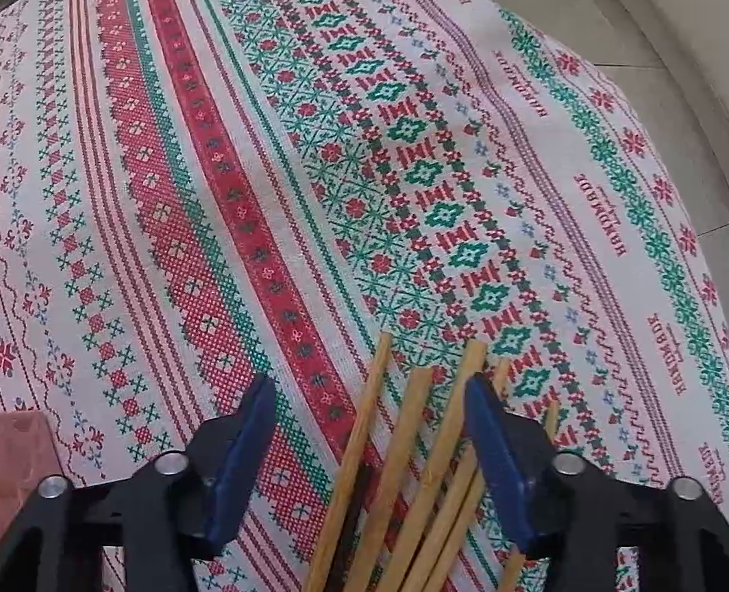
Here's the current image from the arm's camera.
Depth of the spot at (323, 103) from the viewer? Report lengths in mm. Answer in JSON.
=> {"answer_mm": 150}
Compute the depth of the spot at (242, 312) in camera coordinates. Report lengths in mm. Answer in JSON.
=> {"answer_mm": 142}
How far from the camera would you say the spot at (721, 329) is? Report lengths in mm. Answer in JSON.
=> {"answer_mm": 157}
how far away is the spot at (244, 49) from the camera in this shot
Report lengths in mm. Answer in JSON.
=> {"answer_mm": 155}
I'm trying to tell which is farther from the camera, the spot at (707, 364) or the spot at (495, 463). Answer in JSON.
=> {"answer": "spot at (707, 364)"}
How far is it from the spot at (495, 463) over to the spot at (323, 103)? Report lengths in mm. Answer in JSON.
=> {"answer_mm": 136}
